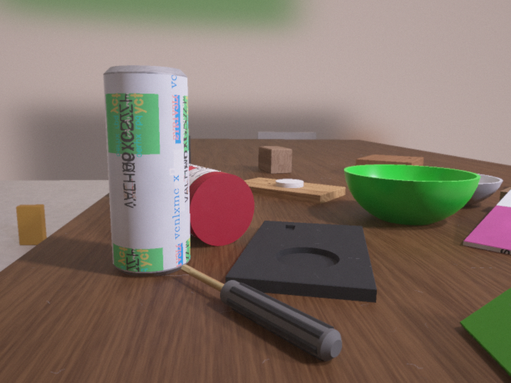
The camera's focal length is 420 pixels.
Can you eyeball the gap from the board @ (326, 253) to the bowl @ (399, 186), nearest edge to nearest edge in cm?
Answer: 3.7 cm
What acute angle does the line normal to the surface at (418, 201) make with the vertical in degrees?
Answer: 65 degrees
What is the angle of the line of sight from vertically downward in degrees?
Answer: 80 degrees
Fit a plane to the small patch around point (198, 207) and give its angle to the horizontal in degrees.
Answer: 90 degrees
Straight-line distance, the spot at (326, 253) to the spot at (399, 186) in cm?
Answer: 11.7 cm
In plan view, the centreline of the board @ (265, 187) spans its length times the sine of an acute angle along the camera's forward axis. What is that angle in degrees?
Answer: 35 degrees
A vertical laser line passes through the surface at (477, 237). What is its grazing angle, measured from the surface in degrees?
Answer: 80 degrees
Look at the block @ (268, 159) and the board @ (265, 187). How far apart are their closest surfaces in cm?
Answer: 12.0 cm
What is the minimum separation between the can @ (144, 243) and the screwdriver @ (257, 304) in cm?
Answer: 1.0 cm
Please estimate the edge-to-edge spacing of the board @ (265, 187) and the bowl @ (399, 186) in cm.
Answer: 4.9 cm
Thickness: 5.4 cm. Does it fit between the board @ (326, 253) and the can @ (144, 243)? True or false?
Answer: false
